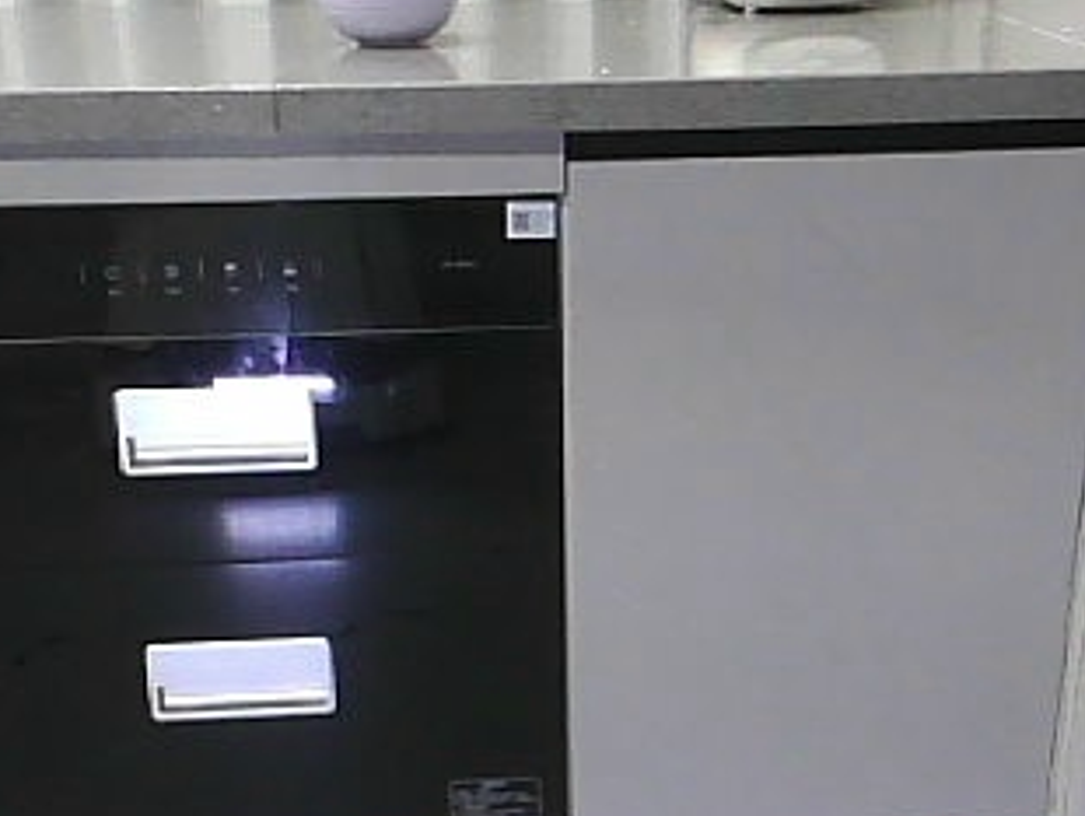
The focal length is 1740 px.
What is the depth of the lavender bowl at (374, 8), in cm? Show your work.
Actual size ≈ 11.0 cm
Edge pixels: (323, 8), (449, 8)
Size in the image = 449 - 323 = 126 px
Distance from the camera = focal length * actual size / size in the image = 1740 * 11.0 / 126 = 151.9 cm
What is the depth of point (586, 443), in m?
1.495
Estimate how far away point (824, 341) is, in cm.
146.9
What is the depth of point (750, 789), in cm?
165.9
